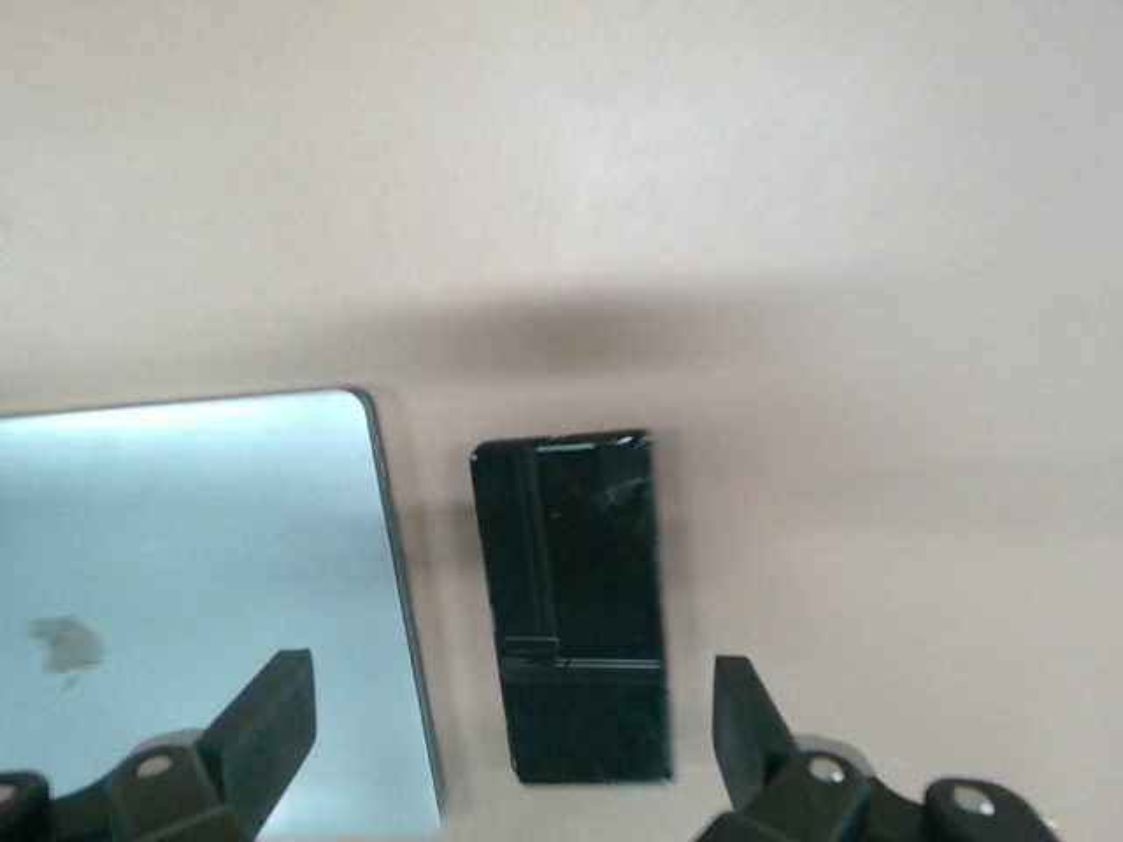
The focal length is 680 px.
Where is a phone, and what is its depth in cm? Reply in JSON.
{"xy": [571, 606], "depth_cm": 27.7}
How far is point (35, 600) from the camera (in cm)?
29.7
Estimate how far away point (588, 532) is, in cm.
26.8
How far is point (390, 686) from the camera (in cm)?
29.3
